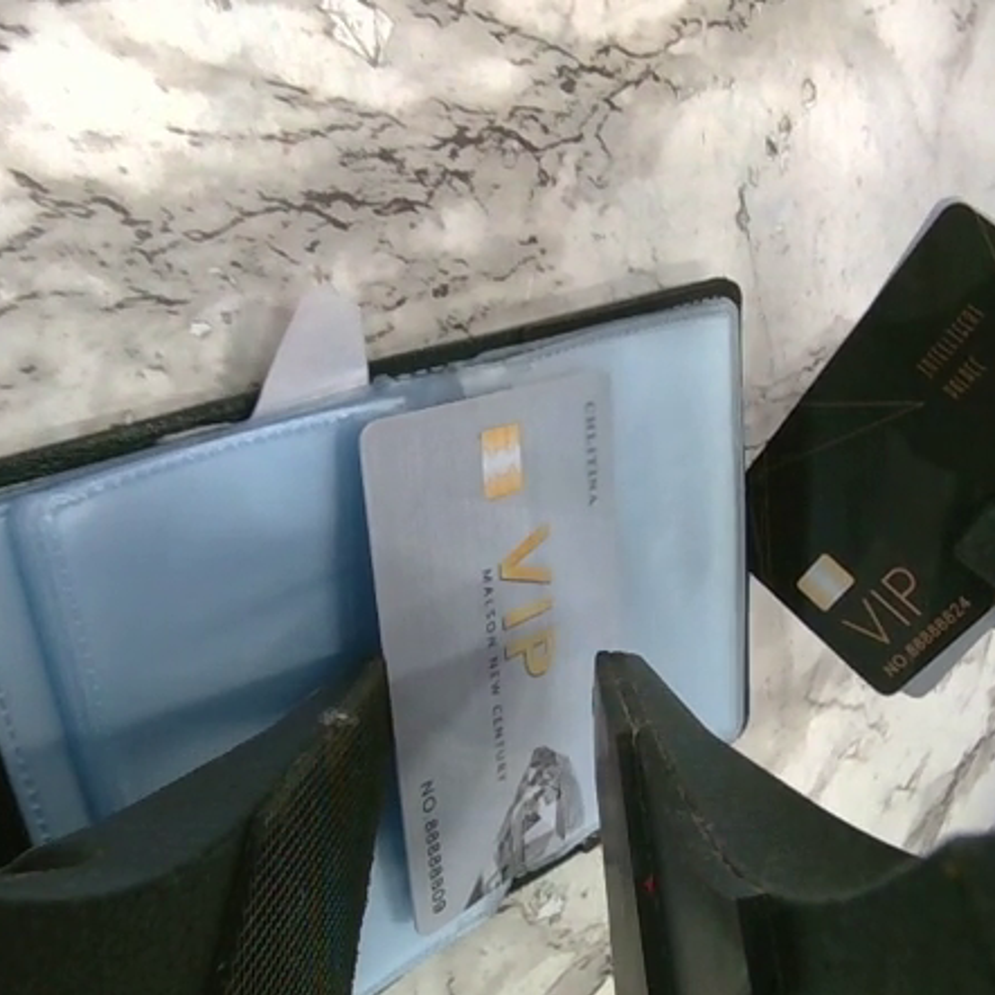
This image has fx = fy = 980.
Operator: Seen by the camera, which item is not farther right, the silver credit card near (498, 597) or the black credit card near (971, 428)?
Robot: the silver credit card
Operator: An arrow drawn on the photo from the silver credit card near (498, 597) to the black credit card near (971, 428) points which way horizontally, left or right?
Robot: right
